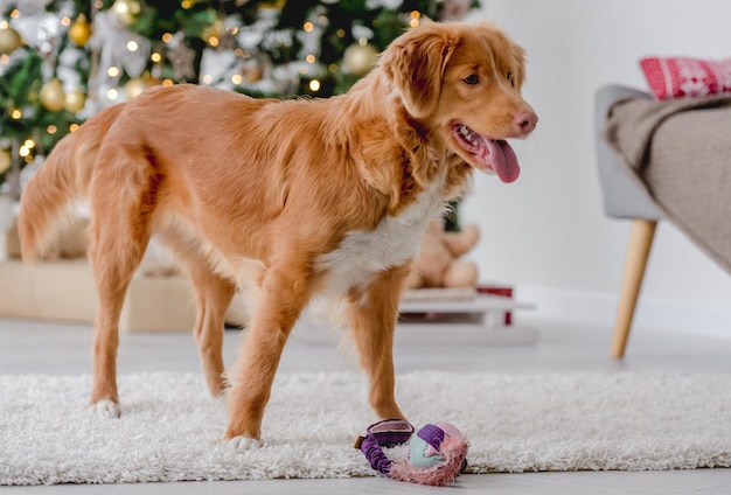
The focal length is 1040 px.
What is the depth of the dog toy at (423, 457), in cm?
176.9
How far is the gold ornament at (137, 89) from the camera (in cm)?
413.7
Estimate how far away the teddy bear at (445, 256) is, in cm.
421.5
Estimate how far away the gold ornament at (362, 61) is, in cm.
421.5
